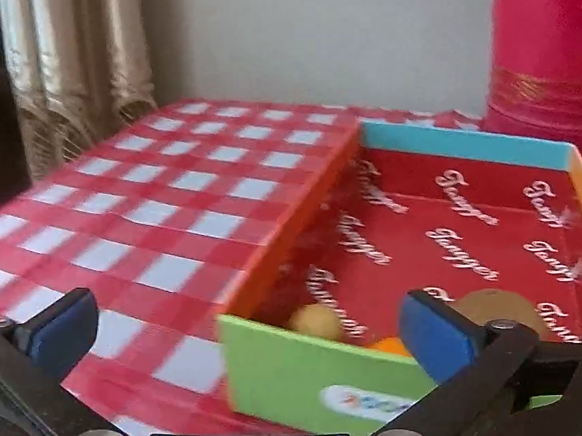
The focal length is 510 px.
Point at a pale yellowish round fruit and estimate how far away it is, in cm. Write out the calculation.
Location: (314, 320)
Edges: (291, 315), (342, 325)
Apparent size = √((342 - 291)² + (325 - 315)²) = 52 px
Real size ≈ 2.4 cm
Depth = focal length · real size / apparent size = 510 · 2.4 / 52 = 23.5 cm
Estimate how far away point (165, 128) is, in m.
0.575
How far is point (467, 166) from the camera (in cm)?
35.4
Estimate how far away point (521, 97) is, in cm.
43.1
